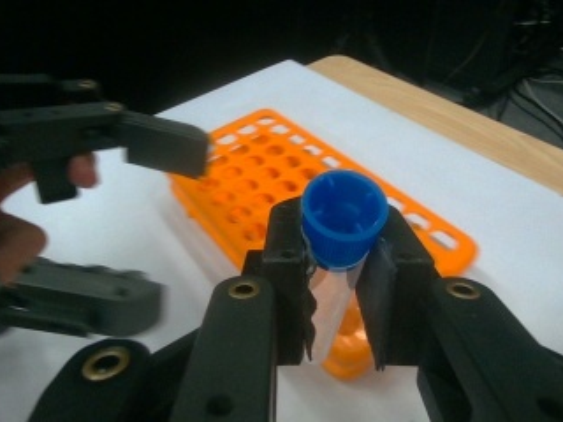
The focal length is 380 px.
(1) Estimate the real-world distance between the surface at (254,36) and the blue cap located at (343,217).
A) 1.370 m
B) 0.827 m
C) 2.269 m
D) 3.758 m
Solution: A) 1.370 m
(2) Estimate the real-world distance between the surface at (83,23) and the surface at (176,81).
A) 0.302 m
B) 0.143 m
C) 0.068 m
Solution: A) 0.302 m
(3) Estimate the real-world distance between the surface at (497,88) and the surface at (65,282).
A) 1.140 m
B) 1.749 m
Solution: B) 1.749 m
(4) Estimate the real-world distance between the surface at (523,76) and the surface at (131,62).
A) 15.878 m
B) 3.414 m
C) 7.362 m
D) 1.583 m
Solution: D) 1.583 m
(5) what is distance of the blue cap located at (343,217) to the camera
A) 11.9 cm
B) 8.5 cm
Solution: B) 8.5 cm
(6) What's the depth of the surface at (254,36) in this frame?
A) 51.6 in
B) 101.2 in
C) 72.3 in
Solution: A) 51.6 in
